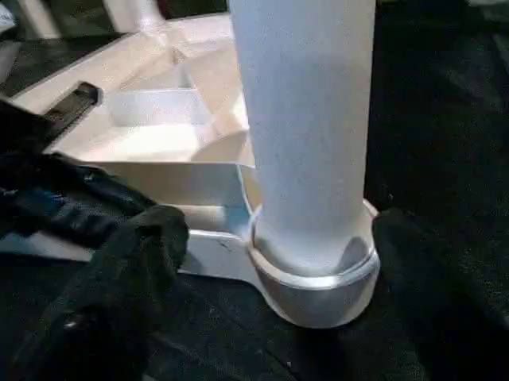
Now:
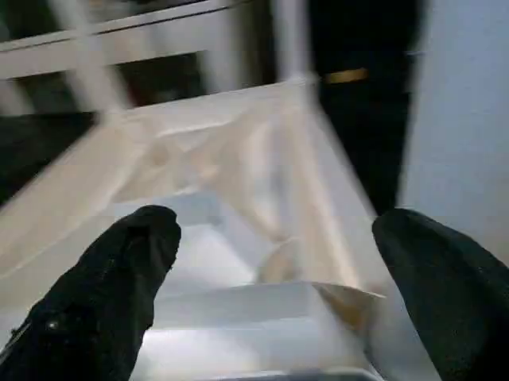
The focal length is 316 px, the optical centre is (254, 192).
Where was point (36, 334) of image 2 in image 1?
on the gripper
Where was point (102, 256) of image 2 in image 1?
on the gripper
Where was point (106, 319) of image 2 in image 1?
on the gripper
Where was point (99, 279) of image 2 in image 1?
on the gripper
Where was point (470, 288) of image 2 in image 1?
on the gripper
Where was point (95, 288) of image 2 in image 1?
on the gripper
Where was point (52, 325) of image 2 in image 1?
on the gripper
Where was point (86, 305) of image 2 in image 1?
on the gripper
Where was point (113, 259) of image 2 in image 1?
on the gripper
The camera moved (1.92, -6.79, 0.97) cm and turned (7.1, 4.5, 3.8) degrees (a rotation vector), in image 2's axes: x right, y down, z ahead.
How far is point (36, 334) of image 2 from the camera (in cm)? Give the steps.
In image 1: it moves with the camera, so can't triangulate
Depth by eye ≈ 5.3 cm
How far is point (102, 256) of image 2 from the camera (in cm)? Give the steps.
In image 1: it moves with the camera, so can't triangulate
Depth by eye ≈ 6.8 cm
